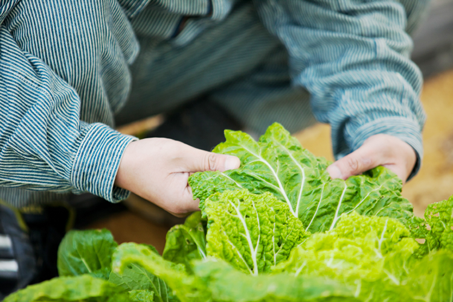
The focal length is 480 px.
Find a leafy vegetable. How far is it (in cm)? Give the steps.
Location: (301, 181)
Endpoints: (194, 174), (410, 206)
Size in pixels = sqrt((410 - 194)**2 + (206 - 174)**2) = 218 px
Real size ~ 25.7 cm
Depth = focal length * real size / size in pixels = 480 * 25.7 / 218 = 56.6 cm
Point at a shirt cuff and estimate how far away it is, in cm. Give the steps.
Location: (100, 162)
Endpoints: (96, 194), (104, 124)
Size in pixels = sqrt((104 - 96)**2 + (194 - 124)**2) = 70 px
Real size ~ 8.4 cm
Depth = focal length * real size / size in pixels = 480 * 8.4 / 70 = 57.6 cm
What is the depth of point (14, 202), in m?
0.771
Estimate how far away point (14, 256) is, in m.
0.838
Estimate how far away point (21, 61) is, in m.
0.559
